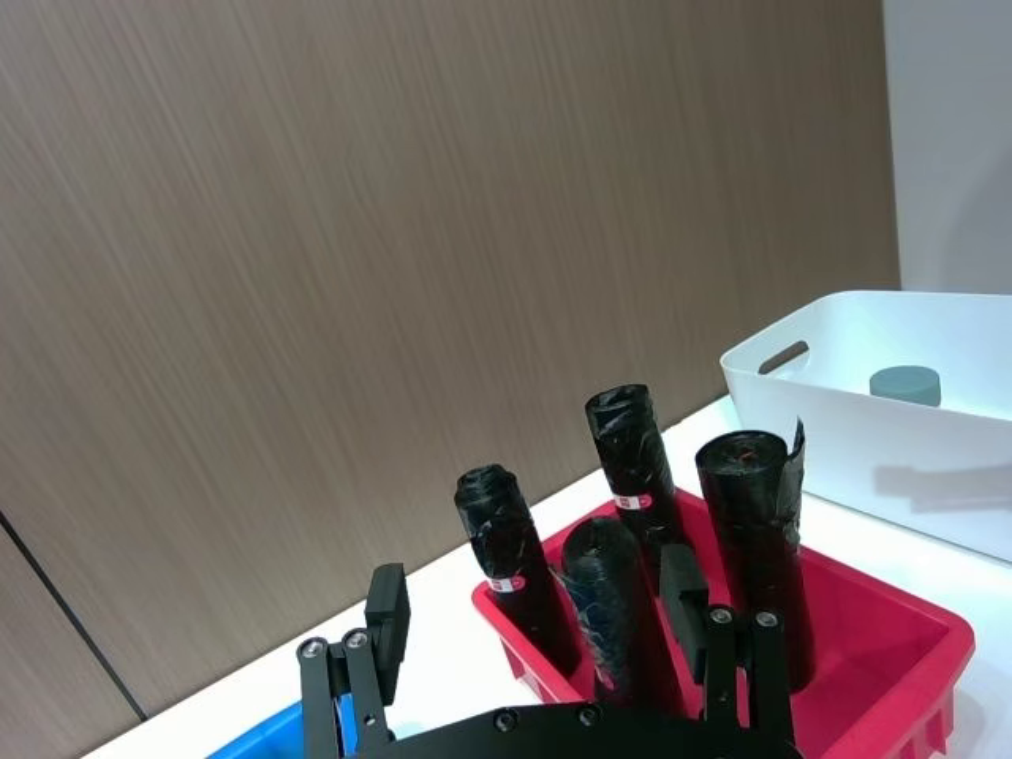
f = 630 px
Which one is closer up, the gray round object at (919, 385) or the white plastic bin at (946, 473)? The white plastic bin
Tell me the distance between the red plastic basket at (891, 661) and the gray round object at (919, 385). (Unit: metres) ~0.236 meters
